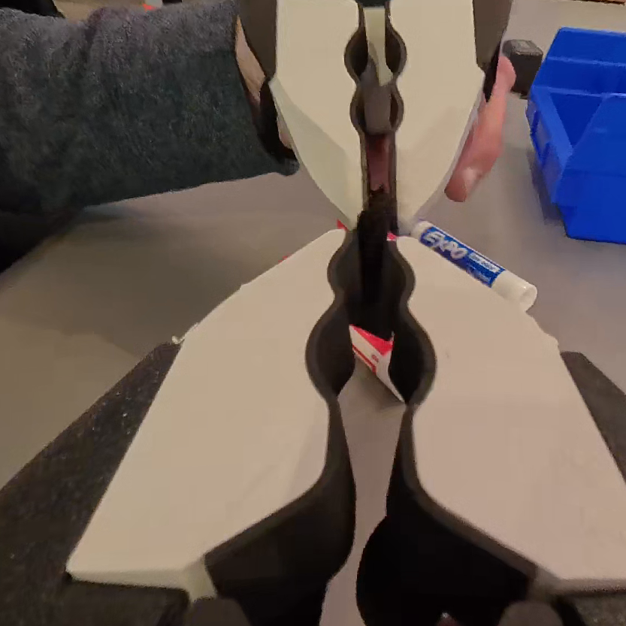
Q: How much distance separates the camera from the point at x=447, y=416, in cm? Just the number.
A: 8.1
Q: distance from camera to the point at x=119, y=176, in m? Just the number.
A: 0.354
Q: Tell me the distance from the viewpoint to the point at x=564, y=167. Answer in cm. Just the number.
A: 36.8
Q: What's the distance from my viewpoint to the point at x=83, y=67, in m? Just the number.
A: 0.326
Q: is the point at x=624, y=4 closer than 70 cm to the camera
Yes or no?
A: no
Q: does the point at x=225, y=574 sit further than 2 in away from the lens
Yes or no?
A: yes
